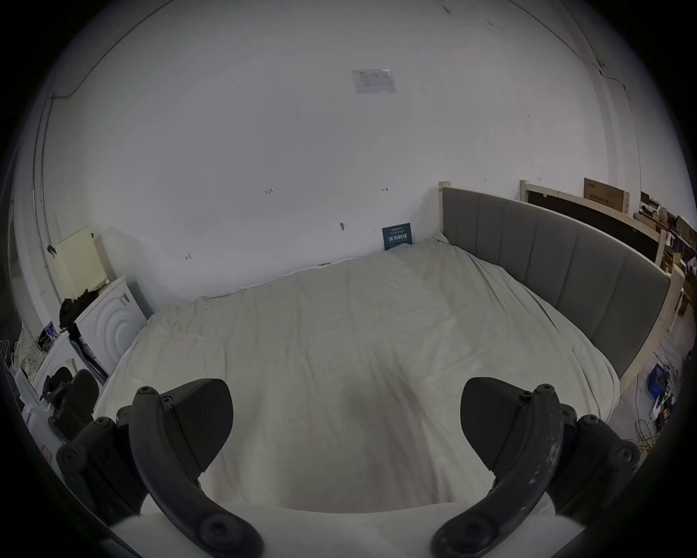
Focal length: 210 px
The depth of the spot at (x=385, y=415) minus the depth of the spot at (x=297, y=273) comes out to -74.5 cm.
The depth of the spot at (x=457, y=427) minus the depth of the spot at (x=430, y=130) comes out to -61.6 cm.
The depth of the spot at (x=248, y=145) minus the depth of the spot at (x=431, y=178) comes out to -22.2 cm.
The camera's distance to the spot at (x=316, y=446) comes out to 33.8 cm.
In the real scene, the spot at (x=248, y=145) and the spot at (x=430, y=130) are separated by 101.3 cm, point to point.
